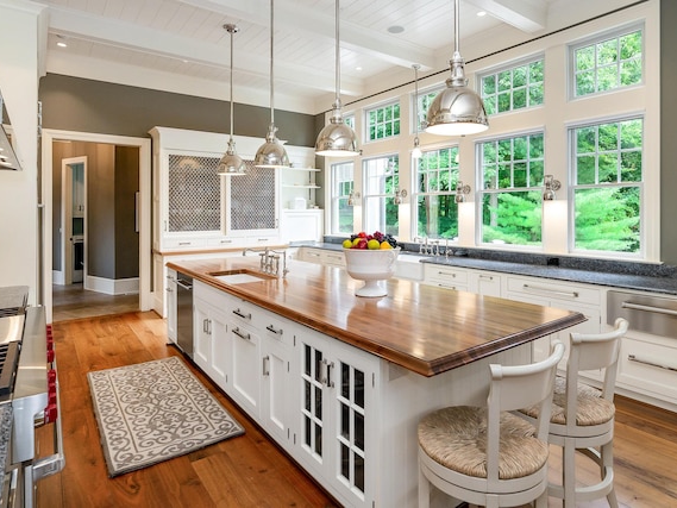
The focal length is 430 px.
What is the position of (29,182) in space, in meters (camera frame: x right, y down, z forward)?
(-2.50, -0.58, 3.57)

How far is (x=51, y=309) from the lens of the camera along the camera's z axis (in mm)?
5675

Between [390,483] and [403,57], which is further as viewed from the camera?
[403,57]

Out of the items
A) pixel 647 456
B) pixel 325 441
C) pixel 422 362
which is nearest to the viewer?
pixel 422 362

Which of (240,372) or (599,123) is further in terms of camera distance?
(599,123)

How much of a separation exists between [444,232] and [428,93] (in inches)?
72.0

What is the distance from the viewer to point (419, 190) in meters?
5.72

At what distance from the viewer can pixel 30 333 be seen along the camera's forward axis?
1.74 m

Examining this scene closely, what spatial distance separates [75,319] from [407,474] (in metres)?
5.46

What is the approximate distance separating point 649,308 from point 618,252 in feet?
3.36

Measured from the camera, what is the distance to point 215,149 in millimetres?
6089

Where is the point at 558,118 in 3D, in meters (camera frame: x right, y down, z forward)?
(2.11, -1.30, 4.08)

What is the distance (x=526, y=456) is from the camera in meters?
1.45

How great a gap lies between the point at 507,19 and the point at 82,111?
5015mm

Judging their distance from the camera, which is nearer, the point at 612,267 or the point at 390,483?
the point at 390,483

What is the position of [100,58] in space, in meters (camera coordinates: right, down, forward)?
(-2.98, -2.45, 5.51)

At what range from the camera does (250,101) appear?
6703 millimetres

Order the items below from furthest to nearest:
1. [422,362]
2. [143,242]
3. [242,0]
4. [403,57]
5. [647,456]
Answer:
1. [143,242]
2. [403,57]
3. [242,0]
4. [647,456]
5. [422,362]

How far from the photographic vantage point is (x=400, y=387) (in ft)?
5.56

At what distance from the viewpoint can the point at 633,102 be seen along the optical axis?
355cm

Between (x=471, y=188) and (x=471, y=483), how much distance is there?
13.0ft

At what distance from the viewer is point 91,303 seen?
6764mm

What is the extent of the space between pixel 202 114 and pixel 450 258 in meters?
4.12
